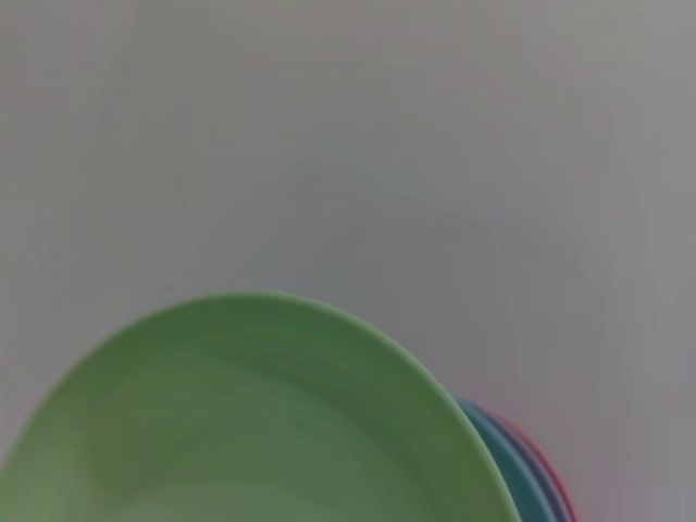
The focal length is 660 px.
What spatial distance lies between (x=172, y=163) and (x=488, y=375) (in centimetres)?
25.1

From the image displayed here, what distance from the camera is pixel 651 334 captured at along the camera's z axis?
0.381 m

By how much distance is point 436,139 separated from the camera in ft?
1.371

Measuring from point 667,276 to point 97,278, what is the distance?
35.3 centimetres

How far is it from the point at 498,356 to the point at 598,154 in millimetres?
134

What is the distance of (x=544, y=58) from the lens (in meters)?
0.402

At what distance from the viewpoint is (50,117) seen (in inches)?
17.70

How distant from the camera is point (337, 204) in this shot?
0.430 meters

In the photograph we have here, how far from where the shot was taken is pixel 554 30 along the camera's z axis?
40.0 centimetres

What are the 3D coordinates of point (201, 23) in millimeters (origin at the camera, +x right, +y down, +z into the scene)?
(-104, -163, 452)

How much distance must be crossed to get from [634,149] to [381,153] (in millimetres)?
151

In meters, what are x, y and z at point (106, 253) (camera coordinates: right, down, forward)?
(-0.165, -0.006, 0.439)

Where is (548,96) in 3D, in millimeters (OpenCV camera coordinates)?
(118, -101, 404)

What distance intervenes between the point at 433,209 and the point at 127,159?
208 mm

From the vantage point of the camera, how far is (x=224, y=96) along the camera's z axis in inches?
17.57

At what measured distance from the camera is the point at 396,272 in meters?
0.416

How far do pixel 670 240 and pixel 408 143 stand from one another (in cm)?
16.5

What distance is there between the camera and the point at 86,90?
450mm
